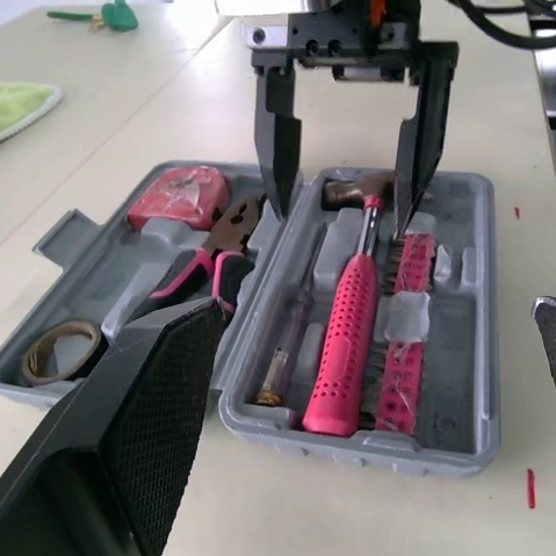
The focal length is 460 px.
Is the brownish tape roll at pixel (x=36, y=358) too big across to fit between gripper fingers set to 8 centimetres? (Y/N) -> N
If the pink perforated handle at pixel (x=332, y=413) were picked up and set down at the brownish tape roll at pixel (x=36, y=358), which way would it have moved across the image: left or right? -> left
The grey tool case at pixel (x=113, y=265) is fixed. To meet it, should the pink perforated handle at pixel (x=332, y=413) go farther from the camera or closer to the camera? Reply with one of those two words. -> farther
